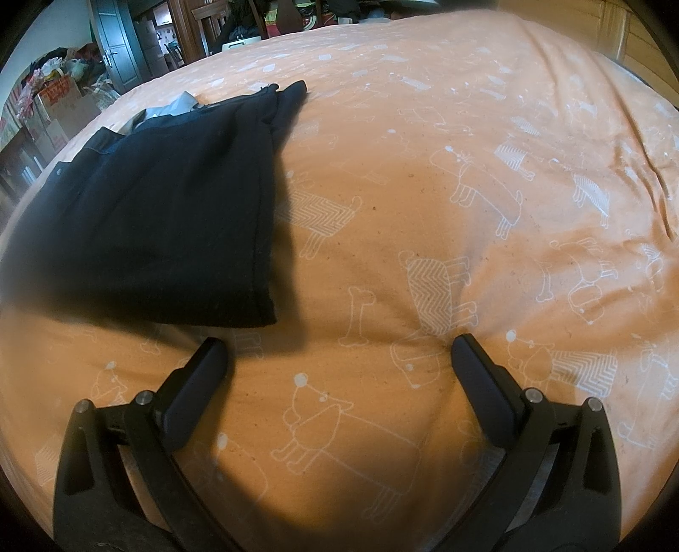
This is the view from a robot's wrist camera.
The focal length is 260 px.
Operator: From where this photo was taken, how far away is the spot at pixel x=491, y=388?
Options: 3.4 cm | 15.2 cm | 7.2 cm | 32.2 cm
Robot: 7.2 cm
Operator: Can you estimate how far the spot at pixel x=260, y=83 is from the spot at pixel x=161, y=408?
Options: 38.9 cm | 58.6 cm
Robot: 38.9 cm
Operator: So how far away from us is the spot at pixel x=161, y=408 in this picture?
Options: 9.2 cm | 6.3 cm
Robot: 6.3 cm
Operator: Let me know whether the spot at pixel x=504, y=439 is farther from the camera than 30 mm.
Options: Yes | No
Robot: Yes
